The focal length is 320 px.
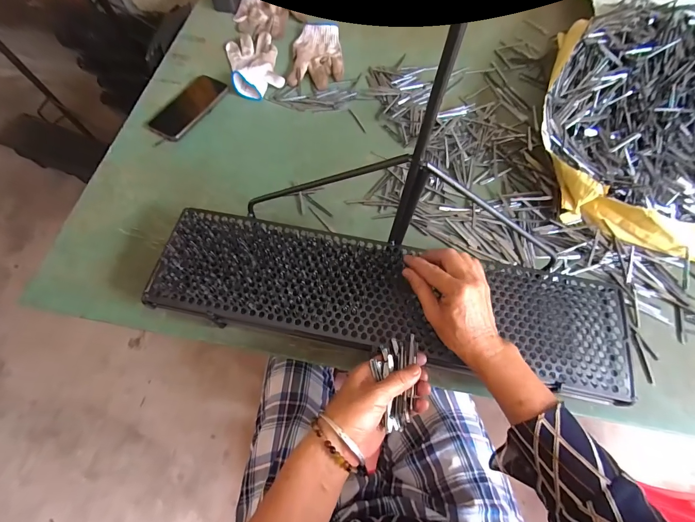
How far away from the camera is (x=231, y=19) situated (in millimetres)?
752

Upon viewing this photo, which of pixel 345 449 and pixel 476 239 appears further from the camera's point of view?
pixel 476 239

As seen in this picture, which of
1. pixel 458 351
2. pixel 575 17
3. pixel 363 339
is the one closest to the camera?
pixel 458 351

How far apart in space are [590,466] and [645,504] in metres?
0.039

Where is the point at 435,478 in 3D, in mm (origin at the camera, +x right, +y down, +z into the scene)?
(115, 284, 423)

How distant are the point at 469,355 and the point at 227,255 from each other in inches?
12.63

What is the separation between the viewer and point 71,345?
42.65 inches

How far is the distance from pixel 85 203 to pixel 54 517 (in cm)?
97.4

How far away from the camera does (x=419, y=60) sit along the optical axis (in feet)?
2.274

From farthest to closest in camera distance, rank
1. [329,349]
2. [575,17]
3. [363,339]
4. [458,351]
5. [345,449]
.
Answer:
[575,17]
[329,349]
[363,339]
[458,351]
[345,449]

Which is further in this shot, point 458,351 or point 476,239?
point 476,239

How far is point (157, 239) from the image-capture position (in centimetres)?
52.5

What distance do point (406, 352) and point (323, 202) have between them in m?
0.298

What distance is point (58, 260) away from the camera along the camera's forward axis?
1.651ft

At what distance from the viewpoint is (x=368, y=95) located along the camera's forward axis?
0.656 metres

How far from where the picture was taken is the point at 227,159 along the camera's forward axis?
596 mm

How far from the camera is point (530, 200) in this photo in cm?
55.0

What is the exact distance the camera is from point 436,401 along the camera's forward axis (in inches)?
18.48

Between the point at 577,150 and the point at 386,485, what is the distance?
1.991 ft

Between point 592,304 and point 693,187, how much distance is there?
14.57 inches

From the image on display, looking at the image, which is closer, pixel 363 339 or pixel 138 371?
pixel 363 339

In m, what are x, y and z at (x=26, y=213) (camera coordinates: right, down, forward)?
(-1.312, -0.195, 1.320)

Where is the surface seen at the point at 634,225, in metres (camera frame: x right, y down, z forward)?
(0.448, -0.055, 0.504)
